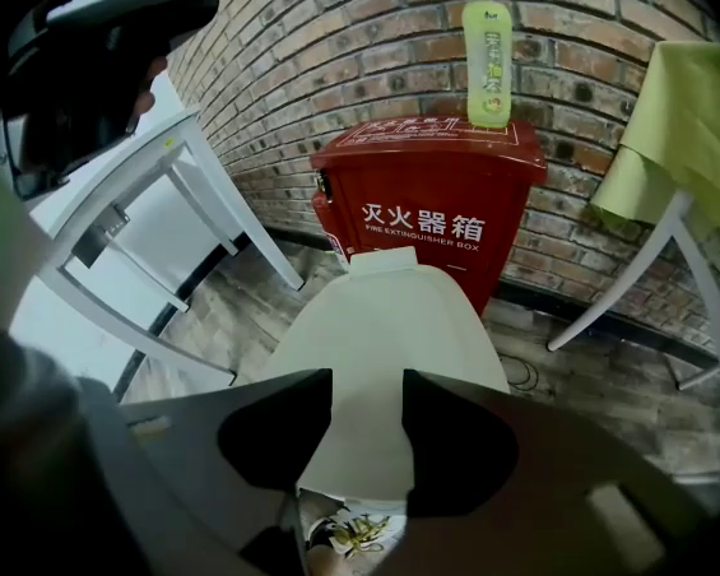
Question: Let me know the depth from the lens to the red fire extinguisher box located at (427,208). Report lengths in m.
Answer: 0.269 metres

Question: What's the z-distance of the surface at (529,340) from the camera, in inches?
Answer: 17.9 inches

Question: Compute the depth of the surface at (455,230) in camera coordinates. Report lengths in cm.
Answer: 27.2 centimetres

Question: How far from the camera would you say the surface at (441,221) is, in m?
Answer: 0.274 metres

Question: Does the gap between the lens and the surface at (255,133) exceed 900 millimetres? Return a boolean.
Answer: false

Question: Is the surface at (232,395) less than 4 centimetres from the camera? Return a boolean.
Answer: false

